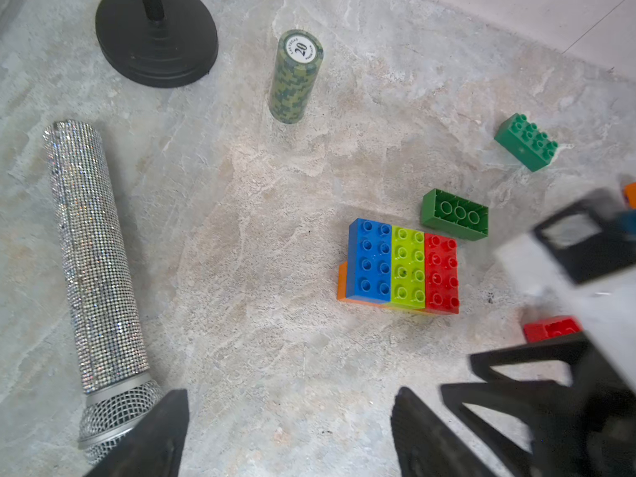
* **shift to point the fingers at the lone brick at column 525, row 142 (meters; positive means right and up):** (0.277, 0.034)
* **claw tip to the microphone distance (meters):** 0.168
* **sideways offset of the orange brick at column 342, row 282 from fingertips (meters; positive means right):** 0.046
* **lateral gap from the jaws to the cylinder (meters; count right as positive):** 0.003
* **the upturned brick at column 456, row 215 side-to-side offset from the jaws (meters; positive means right):** 0.171
* **L/R offset from the jaws to the blue brick at column 371, row 260 (meters; use signs: + is right):** 0.066
* **Vertical direction from the tool axis to the cylinder in wrist view:** up
* **tool tip to the upturned brick at column 456, row 215 along axis (meters):** 0.205
